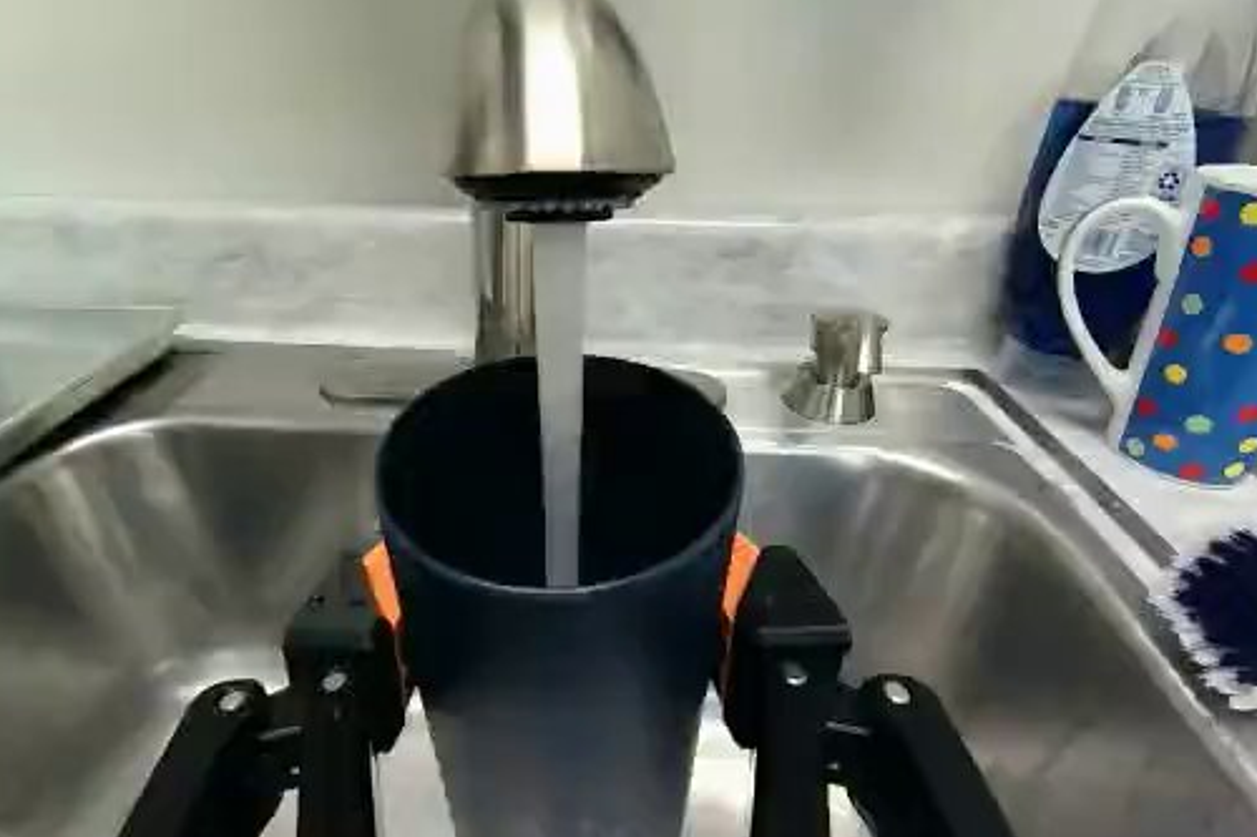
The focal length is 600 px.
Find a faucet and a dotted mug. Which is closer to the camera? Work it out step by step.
Faucet: pixel (828, 393), depth ≈ 35.8 cm
Dotted mug: pixel (1243, 320), depth ≈ 26.3 cm
Comparison: 26.3 < 35.8
Closer: dotted mug
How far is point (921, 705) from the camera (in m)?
0.12
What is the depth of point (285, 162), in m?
0.44
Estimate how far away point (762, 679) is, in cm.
12.0
